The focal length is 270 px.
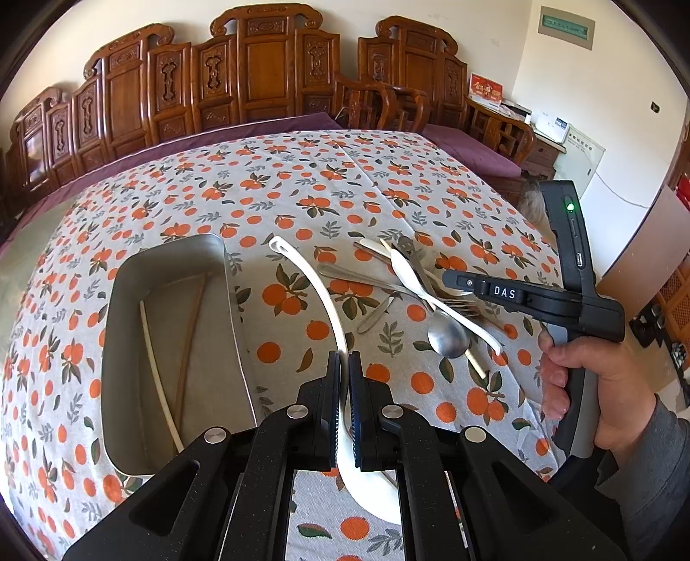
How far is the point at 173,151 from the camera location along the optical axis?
777 mm

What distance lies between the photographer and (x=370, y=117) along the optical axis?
0.785 metres

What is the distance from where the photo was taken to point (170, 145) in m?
0.824

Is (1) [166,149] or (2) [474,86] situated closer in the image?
(1) [166,149]

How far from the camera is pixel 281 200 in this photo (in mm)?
371

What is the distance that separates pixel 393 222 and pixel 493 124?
1299 mm

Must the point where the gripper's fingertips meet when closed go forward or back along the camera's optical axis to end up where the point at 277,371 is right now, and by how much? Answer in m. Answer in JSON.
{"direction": "forward", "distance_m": 0.082}

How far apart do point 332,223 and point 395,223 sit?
0.293 ft

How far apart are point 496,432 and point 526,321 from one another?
0.151 m

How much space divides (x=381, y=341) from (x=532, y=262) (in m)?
0.307

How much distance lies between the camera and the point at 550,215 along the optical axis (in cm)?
13.9

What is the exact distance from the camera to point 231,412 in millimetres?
184

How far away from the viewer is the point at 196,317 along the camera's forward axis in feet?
0.765

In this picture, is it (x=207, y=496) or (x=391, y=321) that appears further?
(x=391, y=321)

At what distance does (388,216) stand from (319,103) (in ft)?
3.499

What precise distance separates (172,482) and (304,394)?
0.059 metres

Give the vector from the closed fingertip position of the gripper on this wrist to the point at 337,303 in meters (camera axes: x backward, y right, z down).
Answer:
(-0.133, -0.007, -0.025)

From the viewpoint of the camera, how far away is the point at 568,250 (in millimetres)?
131

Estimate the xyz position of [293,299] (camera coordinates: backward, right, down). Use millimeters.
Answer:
(-261, -51, 6)

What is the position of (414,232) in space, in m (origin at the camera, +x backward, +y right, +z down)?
(-0.348, 0.095, -0.084)

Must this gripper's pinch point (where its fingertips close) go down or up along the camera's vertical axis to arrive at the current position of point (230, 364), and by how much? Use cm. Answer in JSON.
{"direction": "down", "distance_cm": 2.7}

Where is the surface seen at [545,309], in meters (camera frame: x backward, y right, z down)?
(-0.134, 0.129, 0.010)

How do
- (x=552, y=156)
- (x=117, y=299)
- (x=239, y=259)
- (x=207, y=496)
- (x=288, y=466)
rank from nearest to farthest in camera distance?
(x=207, y=496), (x=288, y=466), (x=117, y=299), (x=239, y=259), (x=552, y=156)

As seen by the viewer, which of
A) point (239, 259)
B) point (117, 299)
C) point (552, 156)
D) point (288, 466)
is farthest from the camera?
point (552, 156)

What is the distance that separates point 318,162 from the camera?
1.528 feet

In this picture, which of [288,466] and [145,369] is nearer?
[288,466]

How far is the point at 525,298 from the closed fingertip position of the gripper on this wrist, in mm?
128
